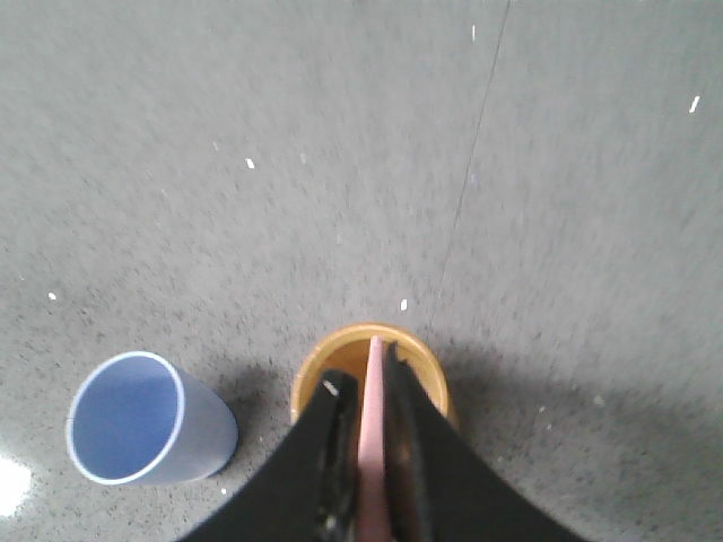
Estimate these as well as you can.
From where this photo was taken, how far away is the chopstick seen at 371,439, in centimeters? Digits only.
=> 9.7
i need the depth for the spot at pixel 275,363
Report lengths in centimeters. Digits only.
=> 44.2
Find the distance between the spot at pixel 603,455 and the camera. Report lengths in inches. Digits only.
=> 14.1
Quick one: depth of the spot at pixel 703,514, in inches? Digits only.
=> 13.1
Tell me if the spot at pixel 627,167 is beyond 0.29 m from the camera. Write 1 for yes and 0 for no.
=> 1
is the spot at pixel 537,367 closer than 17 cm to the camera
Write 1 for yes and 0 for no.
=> 0
